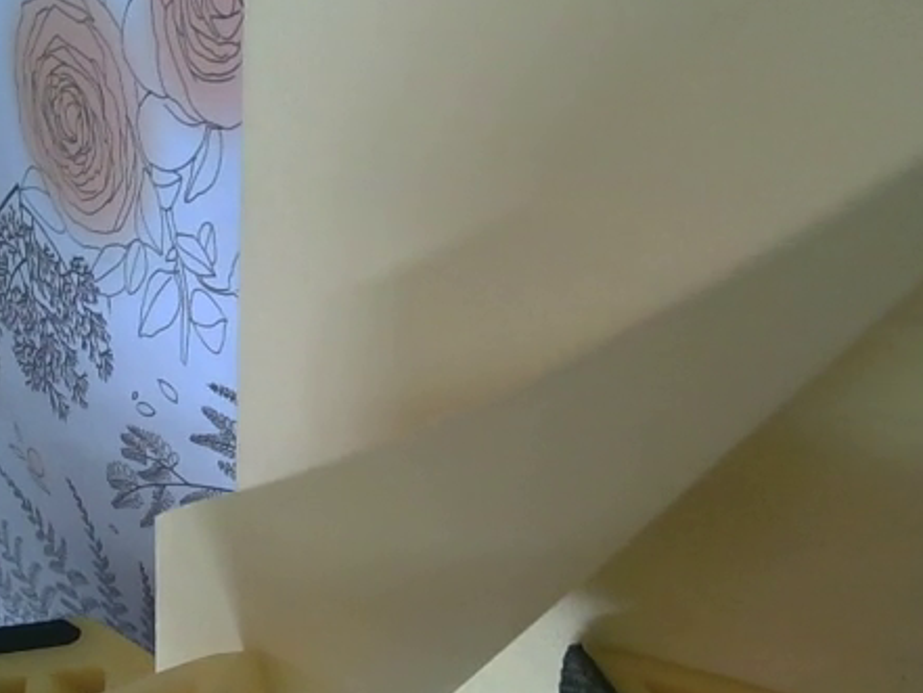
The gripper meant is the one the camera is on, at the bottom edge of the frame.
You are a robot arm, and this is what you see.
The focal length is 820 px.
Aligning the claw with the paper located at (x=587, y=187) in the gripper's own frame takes 0.014 m right and 0.056 m up.
